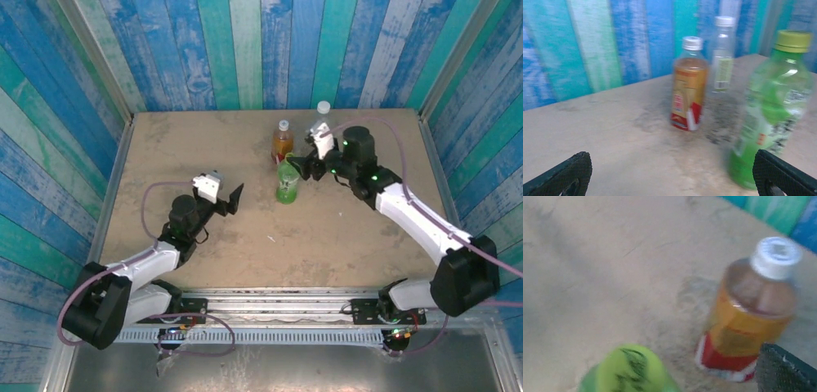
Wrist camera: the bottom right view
<question>Please estimate how far the yellow-green cap @ (627,385) lies ahead of the gripper tips along its pointing axis.</question>
<answer>~0.9 inches.</answer>
